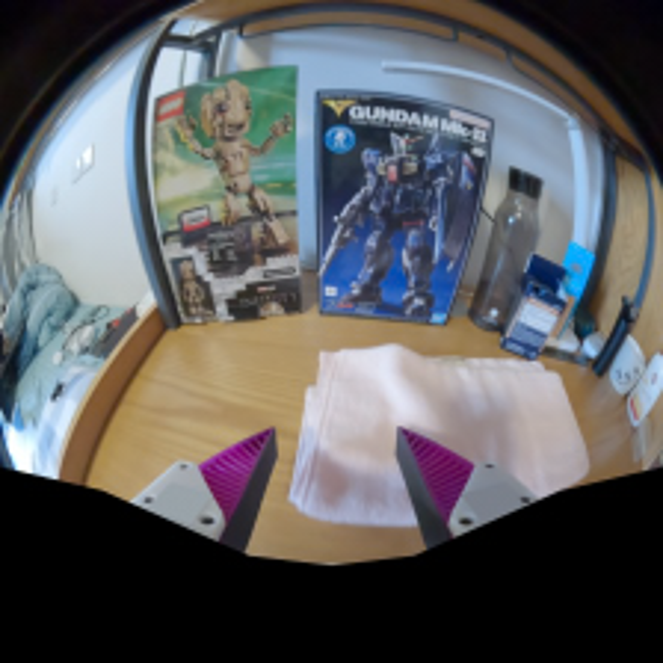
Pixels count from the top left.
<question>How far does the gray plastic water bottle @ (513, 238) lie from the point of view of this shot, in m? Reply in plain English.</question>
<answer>It's 0.269 m away.</answer>
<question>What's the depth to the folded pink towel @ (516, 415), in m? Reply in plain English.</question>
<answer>About 0.228 m.</answer>
